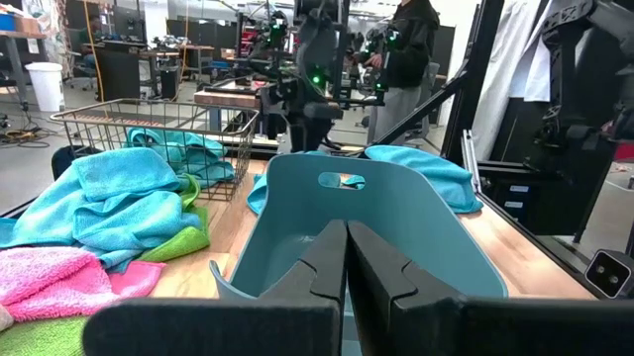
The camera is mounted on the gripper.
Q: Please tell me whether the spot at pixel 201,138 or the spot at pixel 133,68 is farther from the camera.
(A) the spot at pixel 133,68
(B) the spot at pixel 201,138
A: A
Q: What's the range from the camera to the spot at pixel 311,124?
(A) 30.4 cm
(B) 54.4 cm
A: B
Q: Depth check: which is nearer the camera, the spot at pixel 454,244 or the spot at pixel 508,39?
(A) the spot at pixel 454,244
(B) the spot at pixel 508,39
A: A
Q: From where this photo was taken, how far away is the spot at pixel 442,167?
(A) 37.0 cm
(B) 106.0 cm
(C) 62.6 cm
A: C
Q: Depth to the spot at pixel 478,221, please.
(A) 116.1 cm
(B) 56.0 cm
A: B
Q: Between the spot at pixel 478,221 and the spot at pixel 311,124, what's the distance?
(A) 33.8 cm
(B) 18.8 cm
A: A
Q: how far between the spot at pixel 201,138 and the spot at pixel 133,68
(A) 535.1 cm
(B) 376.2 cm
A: A
